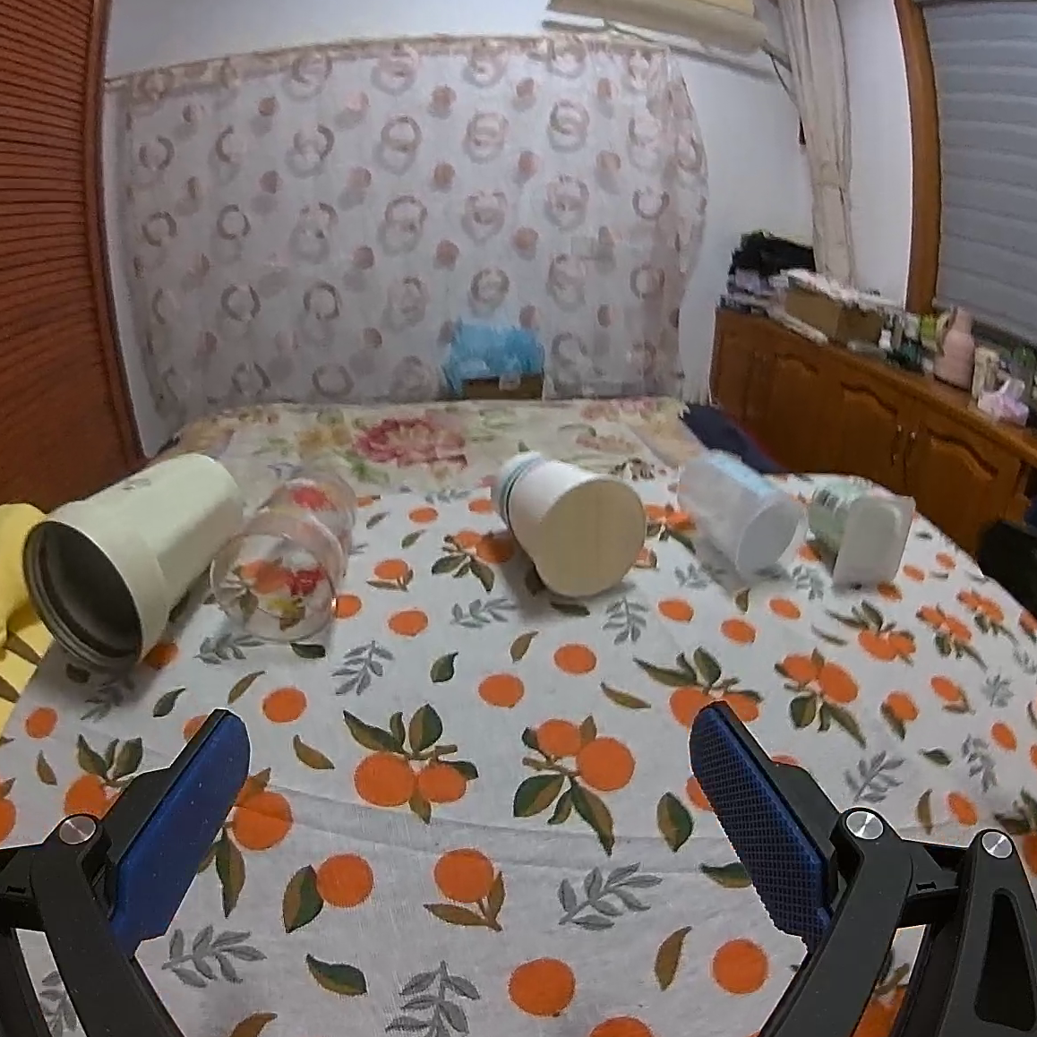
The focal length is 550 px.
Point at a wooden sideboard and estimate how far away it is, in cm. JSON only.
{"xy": [827, 409], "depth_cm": 147.4}
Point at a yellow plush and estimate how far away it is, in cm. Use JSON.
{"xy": [2, 636], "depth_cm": 36.7}
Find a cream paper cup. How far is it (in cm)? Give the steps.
Pixel: (578, 523)
Edge pixels: (547, 584), (583, 469)
Span in the image = √((583 − 547)² + (584 − 469)²) = 121 px
Physical span ≈ 6.4 cm
Depth = focal length × physical span ÷ span in the image = 550 × 6.4 ÷ 121 = 29.1 cm
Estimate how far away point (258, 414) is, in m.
1.328
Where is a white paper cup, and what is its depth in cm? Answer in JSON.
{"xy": [111, 563], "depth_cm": 21.2}
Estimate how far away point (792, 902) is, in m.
0.061
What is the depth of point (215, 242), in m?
1.683
